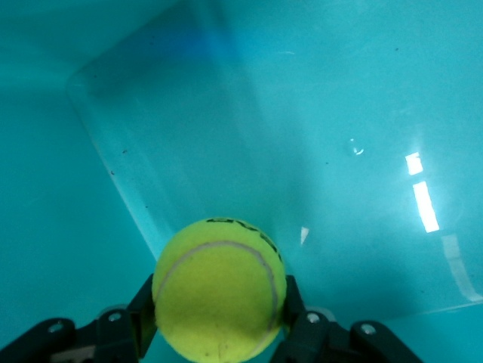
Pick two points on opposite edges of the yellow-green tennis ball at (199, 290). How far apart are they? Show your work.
Physical size ≈ 5.8 cm
Edges: (152, 290), (285, 290)
Size in the image = 285 - 152 = 133 px
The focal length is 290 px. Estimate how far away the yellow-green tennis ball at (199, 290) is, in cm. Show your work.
Depth = focal length · physical size / size in the image = 290 · 5.8 / 133 = 12.6 cm
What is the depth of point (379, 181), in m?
0.161
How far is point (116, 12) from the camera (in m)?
0.150
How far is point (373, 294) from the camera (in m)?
0.181
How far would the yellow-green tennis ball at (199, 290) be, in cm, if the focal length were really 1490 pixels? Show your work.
Depth = focal length · physical size / size in the image = 1490 · 5.8 / 133 = 65.0 cm
